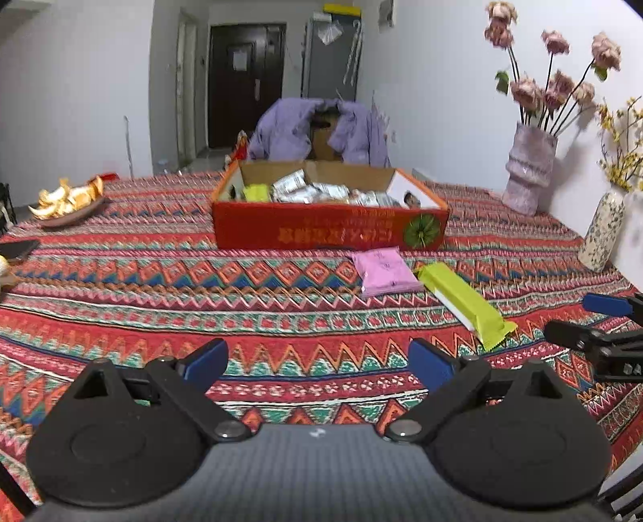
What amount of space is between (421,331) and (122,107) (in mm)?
2983

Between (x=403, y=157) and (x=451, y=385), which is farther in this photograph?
(x=403, y=157)

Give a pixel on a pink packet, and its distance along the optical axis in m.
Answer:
(384, 271), 0.338 m

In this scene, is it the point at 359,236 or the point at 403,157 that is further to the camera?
the point at 403,157

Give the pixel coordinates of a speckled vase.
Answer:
(603, 233)

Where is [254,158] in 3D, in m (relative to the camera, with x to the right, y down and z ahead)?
(-0.299, -0.509, 1.314)

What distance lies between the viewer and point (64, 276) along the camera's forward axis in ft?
1.005

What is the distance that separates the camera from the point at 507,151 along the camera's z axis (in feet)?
2.783

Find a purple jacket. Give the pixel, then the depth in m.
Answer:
(286, 132), 1.204 m

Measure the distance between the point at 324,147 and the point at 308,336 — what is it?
114.8cm

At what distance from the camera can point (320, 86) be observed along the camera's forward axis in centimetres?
262.0

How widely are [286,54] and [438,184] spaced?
4287 mm

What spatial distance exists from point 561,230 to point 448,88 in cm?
94.6

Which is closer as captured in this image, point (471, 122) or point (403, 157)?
point (471, 122)

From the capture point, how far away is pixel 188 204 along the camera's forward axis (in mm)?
518

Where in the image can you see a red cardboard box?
(330, 231)

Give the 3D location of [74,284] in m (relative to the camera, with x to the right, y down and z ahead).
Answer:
(-0.319, 0.022, 0.294)

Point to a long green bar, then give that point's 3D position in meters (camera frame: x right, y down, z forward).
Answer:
(466, 303), at (0.157, 0.038, 0.293)

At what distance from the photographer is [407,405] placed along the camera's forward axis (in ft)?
0.699

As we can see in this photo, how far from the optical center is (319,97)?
2.684 m

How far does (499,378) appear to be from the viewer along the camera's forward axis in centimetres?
8.2

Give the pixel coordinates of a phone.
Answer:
(18, 249)

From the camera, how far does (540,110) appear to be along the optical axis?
1.652 ft
